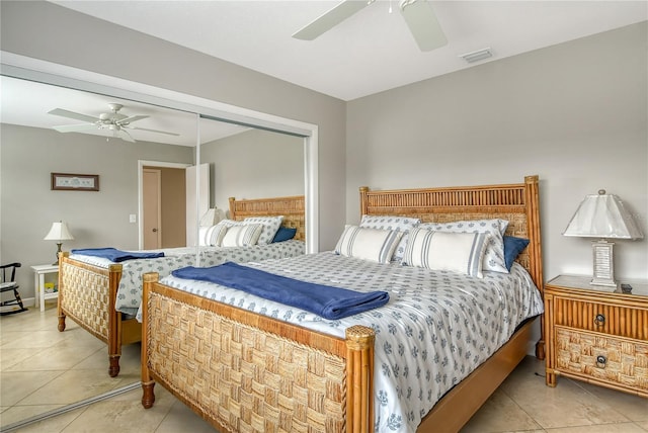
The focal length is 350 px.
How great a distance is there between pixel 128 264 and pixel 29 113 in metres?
1.12

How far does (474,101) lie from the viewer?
3143 mm

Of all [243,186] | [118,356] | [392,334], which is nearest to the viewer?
[392,334]

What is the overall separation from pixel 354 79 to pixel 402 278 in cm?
209

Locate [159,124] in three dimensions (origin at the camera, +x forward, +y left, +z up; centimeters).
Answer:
(262, 123, 68)

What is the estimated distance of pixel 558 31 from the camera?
253cm

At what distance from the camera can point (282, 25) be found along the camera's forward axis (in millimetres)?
2406

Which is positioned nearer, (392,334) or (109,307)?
(392,334)

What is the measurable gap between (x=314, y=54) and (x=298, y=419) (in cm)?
256

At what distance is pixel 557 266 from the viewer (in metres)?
2.74

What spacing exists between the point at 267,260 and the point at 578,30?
295cm

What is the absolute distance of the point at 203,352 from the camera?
1759 millimetres

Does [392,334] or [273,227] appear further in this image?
[273,227]

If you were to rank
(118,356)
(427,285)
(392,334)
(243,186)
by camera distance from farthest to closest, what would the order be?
(243,186), (118,356), (427,285), (392,334)

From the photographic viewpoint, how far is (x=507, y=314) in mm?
2189

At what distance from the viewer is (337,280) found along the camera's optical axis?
2.14 m

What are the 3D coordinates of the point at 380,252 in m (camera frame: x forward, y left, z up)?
(2.92, -0.47, -0.30)

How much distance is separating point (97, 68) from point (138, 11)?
44 cm

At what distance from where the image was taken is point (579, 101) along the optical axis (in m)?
2.63

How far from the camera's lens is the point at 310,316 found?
1.37 meters

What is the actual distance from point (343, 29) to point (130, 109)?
1.59 meters

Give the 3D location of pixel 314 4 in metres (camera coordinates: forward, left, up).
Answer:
(2.17, 0.06, 1.31)
